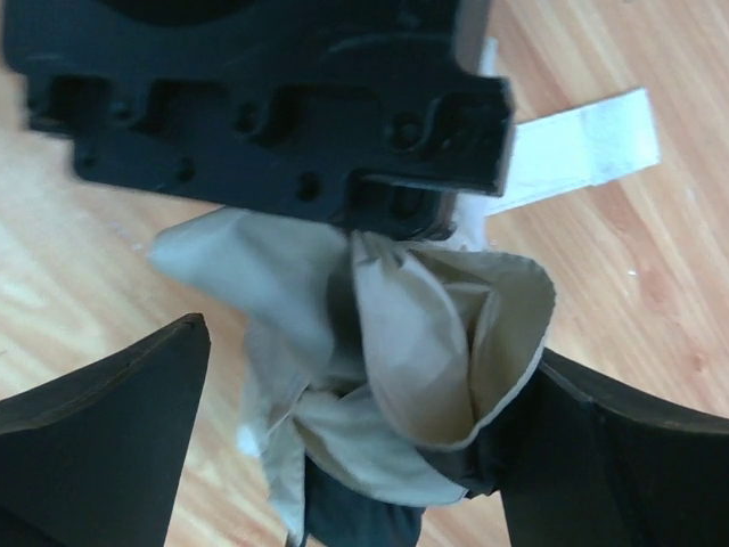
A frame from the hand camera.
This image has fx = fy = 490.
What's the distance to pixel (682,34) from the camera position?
around 0.194 m
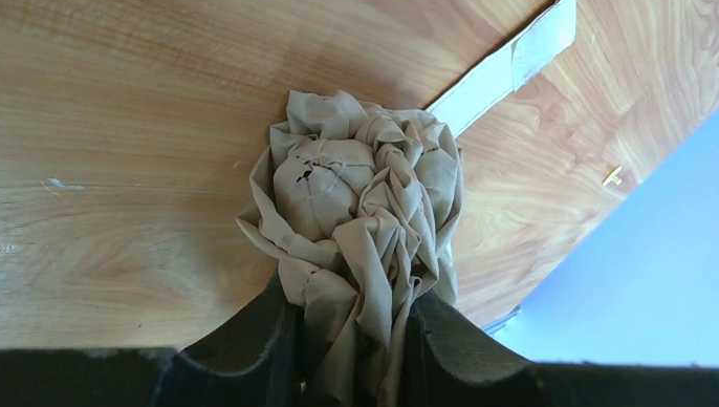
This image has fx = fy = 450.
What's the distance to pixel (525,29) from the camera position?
around 0.152 m
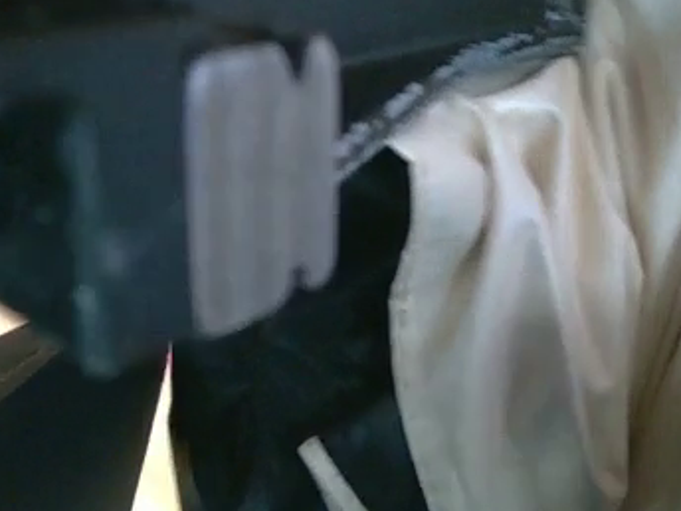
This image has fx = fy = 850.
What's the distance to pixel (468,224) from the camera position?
around 0.098 m
